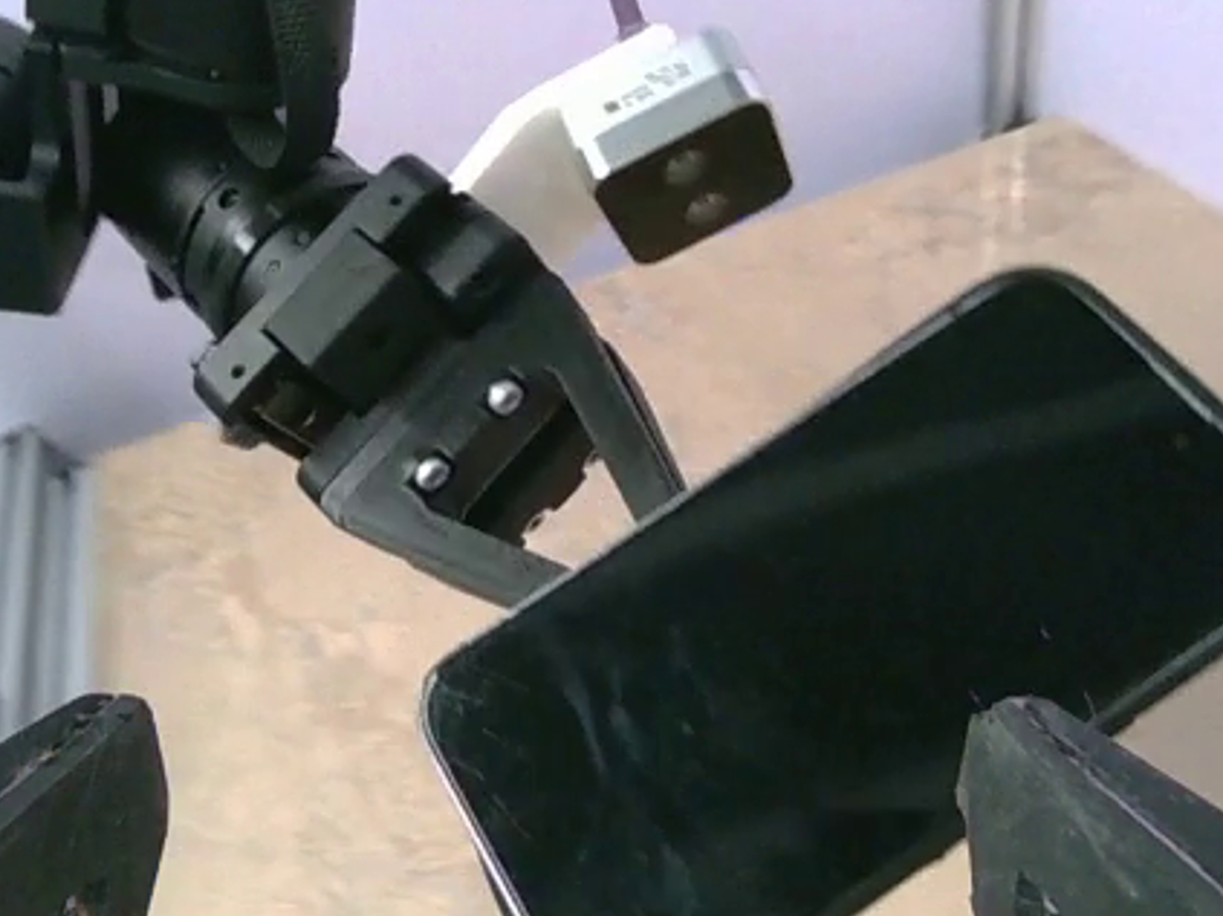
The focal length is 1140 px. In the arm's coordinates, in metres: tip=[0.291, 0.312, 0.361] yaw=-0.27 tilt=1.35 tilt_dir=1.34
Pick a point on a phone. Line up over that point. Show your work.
Phone: at (871, 634)
Where the gripper would land: below the picture
Error right in the picture ≈ 0.039 m
Error up in the picture ≈ 0.070 m
Picture right, in the arm's axes = (cos(yaw), sin(yaw)) = (cos(-0.27), sin(-0.27)) = (0.964, -0.267)
Picture up, in the arm's axes = (-sin(yaw), cos(yaw)) = (0.267, 0.964)
Move = error right × picture right + error up × picture up = 0.039 × (0.964, -0.267) + 0.070 × (0.267, 0.964) = (0.056, 0.057) m
New position = tip + move = (0.291, 0.312) + (0.056, 0.057) = (0.347, 0.369) m
Length of the move = √(0.056² + 0.057²) = 0.080 m
Lined up already (within 0.02 m)? 0.080 ≥ 0.02, so no
